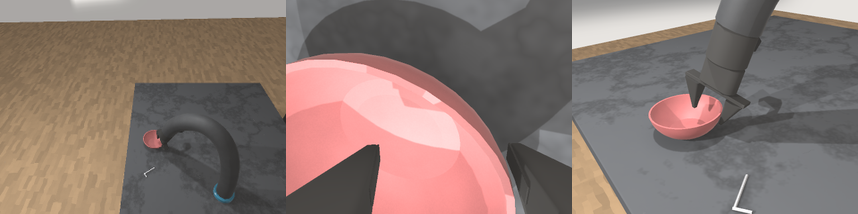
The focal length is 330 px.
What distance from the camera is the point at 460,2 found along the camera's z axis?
0.411 ft

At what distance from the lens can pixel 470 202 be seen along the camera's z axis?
6.48 inches

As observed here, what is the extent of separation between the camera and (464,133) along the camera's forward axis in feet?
0.50

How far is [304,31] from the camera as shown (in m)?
0.15

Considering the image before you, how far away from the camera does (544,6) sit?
0.12m

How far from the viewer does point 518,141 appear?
0.16 m

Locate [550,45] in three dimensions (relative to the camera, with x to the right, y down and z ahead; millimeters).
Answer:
(46, -23, 125)

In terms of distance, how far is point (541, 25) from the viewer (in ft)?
0.40

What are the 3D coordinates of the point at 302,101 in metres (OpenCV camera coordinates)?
(-0.063, -0.003, 0.159)

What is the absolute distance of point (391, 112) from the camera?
164mm

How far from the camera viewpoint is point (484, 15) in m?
0.12

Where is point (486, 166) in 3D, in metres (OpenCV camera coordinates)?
(0.026, 0.027, 0.149)
